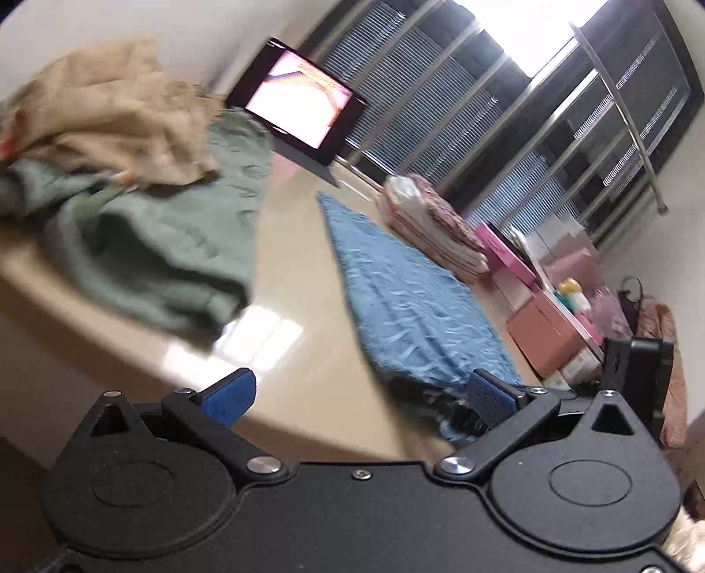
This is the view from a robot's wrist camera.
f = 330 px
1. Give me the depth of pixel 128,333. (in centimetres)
~13.3 centimetres
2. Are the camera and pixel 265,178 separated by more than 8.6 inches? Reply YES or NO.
YES
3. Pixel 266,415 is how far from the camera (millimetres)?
~161 millimetres
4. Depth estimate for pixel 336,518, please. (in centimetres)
~4.3 centimetres
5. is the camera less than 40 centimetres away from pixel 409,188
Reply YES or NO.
NO
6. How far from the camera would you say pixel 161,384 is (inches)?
~5.3 inches
